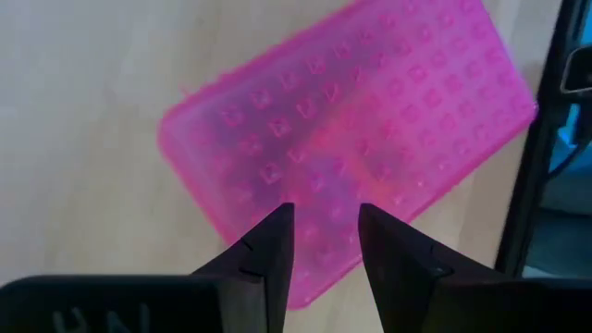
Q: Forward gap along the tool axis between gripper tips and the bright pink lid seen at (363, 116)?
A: 6.4 cm
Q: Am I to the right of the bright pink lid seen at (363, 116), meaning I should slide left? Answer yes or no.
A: no
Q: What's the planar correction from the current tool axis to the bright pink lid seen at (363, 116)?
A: 2.4 cm to the right; 2.8 cm up
